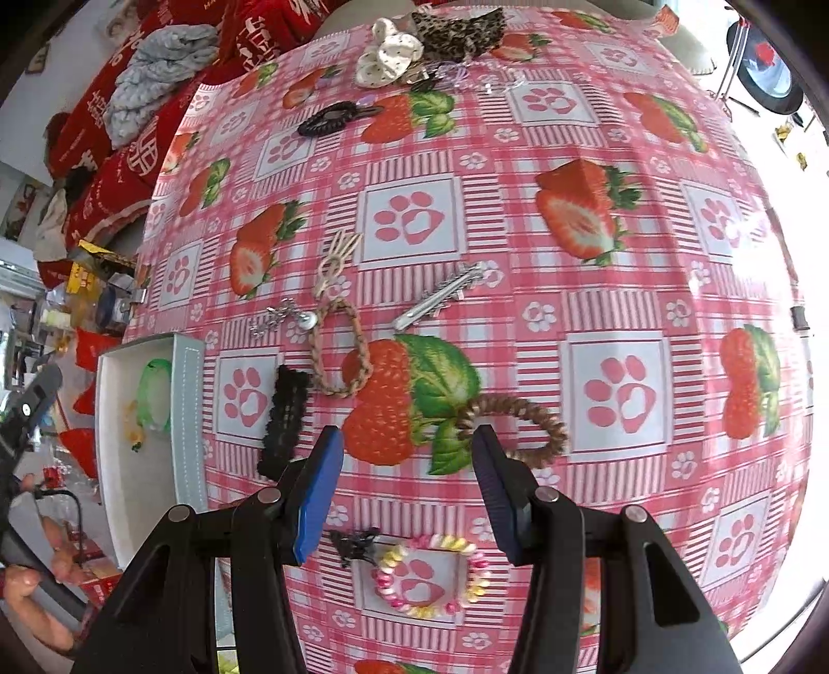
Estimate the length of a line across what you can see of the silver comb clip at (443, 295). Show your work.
Physical span ≈ 6.4 cm
Edges: (401, 331), (483, 263)
Span in pixels = √((483 − 401)² + (331 − 263)²) = 107 px
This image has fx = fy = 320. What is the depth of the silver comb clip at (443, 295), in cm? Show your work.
Depth = focal length × physical span / span in pixels = 320 × 6.4 / 107 = 19.1 cm
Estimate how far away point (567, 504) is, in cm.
6.8
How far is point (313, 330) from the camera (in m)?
0.199
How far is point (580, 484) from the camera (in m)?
0.147
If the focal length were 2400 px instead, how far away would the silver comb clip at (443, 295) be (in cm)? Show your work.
Depth = focal length × physical span / span in pixels = 2400 × 6.4 / 107 = 143.6 cm
